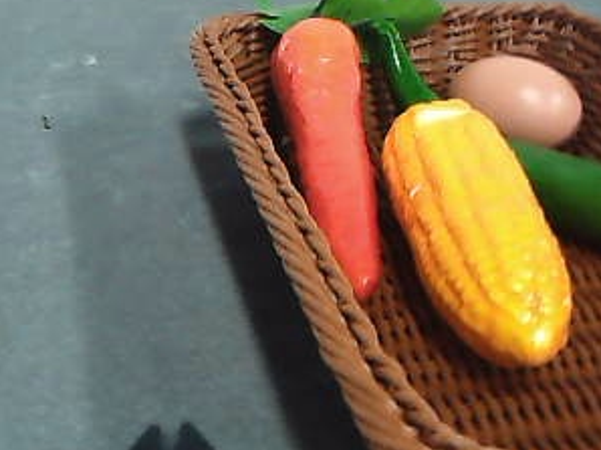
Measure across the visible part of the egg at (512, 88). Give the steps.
Real size ≈ 5.5 cm
Opposite edges: (475, 60), (573, 134)
Size in pixels = √((573 − 475)² + (134 − 60)²) = 123 px
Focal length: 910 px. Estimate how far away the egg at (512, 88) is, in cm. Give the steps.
Depth = focal length × real size ÷ size in pixels = 910 × 5.5 ÷ 123 = 40.7 cm
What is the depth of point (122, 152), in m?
0.45
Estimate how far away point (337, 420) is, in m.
0.30
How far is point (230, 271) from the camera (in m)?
0.37
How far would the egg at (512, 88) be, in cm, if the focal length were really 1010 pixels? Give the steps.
Depth = focal length × real size ÷ size in pixels = 1010 × 5.5 ÷ 123 = 45.2 cm
